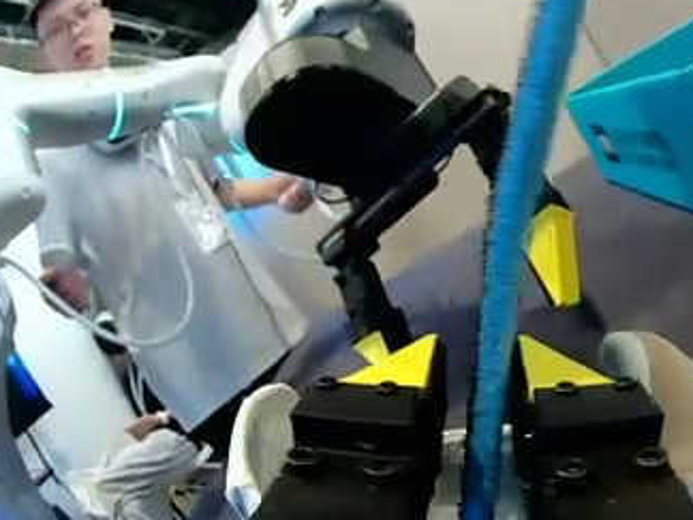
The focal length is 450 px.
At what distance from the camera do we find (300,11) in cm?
24.3

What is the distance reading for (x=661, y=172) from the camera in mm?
352

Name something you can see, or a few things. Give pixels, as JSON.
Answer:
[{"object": "insole", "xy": [535, 116]}]

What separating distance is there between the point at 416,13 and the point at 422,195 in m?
1.48

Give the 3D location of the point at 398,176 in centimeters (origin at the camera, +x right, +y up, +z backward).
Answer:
(2.6, 4.2, -22.6)

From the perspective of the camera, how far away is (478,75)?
4.830 ft

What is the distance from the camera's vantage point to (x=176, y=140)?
0.74m

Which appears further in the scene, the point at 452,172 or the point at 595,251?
the point at 452,172

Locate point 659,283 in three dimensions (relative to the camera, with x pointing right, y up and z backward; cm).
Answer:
(24.0, -2.8, -29.2)

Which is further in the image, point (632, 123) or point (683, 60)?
point (683, 60)

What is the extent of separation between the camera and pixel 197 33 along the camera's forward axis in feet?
21.36

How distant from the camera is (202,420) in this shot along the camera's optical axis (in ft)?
2.77

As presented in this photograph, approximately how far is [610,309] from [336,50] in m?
0.29

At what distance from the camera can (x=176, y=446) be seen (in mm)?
1646

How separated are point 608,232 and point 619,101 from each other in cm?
15.1

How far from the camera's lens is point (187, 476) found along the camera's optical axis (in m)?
1.68

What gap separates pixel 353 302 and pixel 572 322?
0.21 meters

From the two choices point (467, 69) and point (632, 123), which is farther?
point (467, 69)
